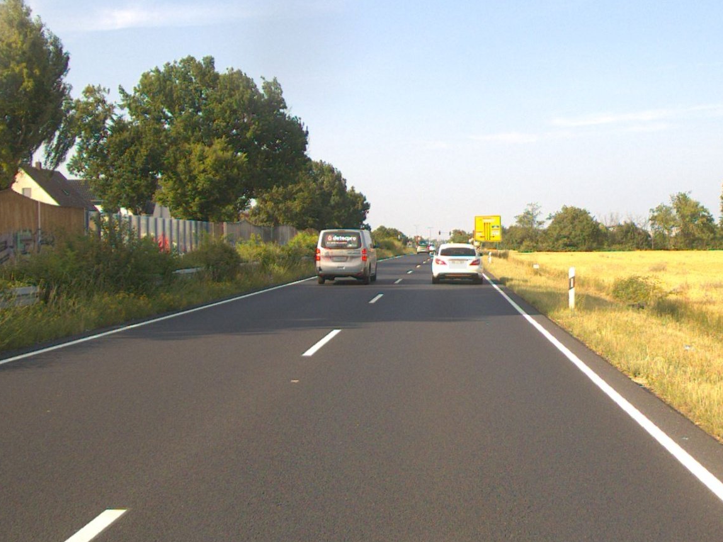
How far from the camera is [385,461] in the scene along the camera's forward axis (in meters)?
7.34

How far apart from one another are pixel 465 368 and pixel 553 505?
6402 millimetres

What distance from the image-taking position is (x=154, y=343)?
15617mm

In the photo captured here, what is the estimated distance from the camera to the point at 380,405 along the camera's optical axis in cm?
974

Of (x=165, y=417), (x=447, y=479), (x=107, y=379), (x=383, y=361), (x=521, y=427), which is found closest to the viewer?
(x=447, y=479)

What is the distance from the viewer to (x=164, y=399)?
1034 cm

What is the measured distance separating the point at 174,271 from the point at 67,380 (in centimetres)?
1426

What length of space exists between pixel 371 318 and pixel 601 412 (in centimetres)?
1189

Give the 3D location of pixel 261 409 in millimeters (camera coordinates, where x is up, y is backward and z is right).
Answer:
(-1210, -9495, -903)

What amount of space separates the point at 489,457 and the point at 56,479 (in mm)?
2921

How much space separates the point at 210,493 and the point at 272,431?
2.10 meters

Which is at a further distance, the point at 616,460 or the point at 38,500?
the point at 616,460

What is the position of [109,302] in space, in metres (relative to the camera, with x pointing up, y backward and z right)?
(-0.52, -18.62, -4.45)

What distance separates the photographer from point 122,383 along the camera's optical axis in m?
11.4

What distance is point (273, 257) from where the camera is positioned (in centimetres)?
4060

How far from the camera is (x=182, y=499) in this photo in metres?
6.29

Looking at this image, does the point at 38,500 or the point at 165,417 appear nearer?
the point at 38,500

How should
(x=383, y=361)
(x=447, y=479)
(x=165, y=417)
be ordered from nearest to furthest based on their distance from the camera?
(x=447, y=479)
(x=165, y=417)
(x=383, y=361)

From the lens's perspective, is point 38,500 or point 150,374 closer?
point 38,500

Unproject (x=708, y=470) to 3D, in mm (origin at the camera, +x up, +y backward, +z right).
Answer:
(-1315, -6850, 2387)

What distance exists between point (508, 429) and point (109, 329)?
37.8 feet

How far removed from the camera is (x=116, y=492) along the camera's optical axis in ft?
21.3

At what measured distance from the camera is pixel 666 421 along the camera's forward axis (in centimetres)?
876
